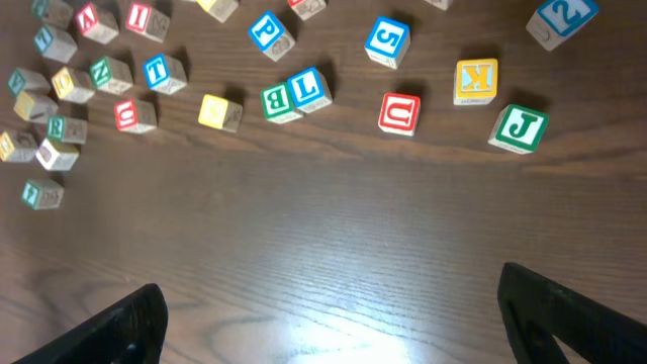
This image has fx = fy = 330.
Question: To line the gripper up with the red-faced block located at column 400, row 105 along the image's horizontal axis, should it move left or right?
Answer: right

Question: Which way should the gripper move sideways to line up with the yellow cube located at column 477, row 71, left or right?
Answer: right

